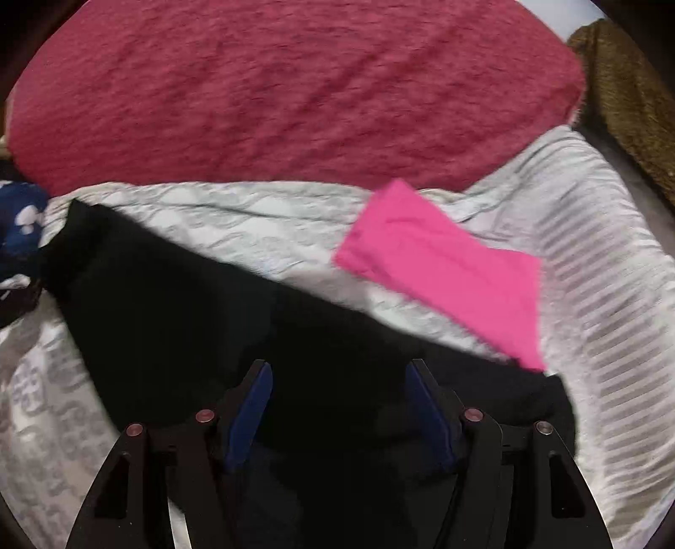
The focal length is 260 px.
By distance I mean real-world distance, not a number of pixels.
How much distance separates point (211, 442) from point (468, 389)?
0.822 feet

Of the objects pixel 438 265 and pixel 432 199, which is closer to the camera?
pixel 438 265

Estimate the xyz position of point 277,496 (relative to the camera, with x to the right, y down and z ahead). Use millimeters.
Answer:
(-47, 149, 148)

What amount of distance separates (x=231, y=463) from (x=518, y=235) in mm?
488

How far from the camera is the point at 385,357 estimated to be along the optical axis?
0.243 metres

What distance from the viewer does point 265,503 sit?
143mm

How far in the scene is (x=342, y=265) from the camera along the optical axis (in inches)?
12.77

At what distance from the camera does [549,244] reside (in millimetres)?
320

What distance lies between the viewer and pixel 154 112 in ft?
0.792

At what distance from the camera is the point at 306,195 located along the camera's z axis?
368 mm

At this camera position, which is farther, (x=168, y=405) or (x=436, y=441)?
(x=168, y=405)

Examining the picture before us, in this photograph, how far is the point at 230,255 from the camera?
293mm

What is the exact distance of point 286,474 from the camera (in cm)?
16.2

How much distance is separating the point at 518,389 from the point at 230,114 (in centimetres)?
51.8

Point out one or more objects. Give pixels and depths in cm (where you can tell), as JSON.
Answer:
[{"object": "patterned bedsheet", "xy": [262, 227], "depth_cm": 32.7}, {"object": "pink garment", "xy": [446, 270], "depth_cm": 32.9}, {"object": "black pants", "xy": [177, 312]}]

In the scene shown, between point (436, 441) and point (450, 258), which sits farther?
point (450, 258)

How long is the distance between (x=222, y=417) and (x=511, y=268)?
42.2cm

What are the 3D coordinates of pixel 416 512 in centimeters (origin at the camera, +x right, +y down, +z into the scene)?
(6.3, 17.8, 15.3)
